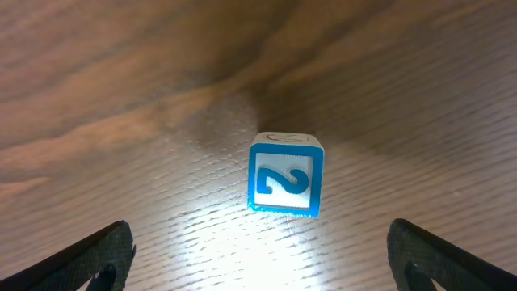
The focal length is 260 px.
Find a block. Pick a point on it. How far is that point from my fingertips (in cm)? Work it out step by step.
Where the fingertips would meet: pixel (255, 240), depth ≈ 9.5 cm
Block: pixel (286, 153), depth ≈ 10.2 cm
Ahead = object depth - fingertip depth = 10.2 - 9.5 = 0.7 cm
Right of the fingertips ≈ 1.2 cm
Down from the fingertips ≈ -3.1 cm
Straight-line distance = √(ahead² + right² + down²) = √(0.7² + 1.2² + (-3.1)²) = 3.4 cm
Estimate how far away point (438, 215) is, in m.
0.131
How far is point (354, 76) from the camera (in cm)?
12.3
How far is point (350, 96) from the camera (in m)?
0.125
